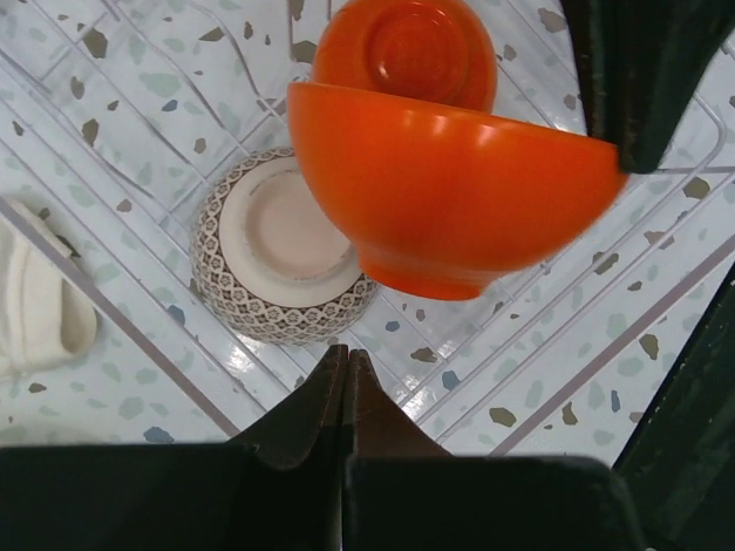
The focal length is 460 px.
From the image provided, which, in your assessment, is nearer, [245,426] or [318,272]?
[318,272]

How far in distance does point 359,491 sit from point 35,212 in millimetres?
362

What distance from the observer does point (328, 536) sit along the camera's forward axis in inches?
2.71

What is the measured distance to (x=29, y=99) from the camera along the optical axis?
30.3cm

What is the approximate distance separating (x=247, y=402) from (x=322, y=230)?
168mm

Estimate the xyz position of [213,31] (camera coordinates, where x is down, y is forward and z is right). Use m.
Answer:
(-0.159, 0.298, -0.100)

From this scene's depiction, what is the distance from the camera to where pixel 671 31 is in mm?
85

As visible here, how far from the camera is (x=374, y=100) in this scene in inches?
4.07

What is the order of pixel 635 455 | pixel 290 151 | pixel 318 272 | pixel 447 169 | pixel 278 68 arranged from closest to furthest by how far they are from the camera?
1. pixel 447 169
2. pixel 318 272
3. pixel 290 151
4. pixel 278 68
5. pixel 635 455

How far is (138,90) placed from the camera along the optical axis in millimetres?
302

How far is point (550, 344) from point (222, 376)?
0.23 m

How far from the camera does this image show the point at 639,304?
31.2cm

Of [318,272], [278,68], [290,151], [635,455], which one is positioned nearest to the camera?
[318,272]

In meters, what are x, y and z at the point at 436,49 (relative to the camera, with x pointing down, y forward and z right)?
(-0.109, 0.220, 0.033)

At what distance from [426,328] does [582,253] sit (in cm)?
11.8

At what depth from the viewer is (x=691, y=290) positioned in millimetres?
310

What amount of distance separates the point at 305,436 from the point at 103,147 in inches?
11.96

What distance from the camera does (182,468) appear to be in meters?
0.03

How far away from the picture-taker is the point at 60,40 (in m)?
0.30

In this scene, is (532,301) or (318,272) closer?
(318,272)

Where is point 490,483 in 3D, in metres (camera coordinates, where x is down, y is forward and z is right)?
(0.015, 0.032, 0.009)

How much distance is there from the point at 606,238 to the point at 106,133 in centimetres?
34.4
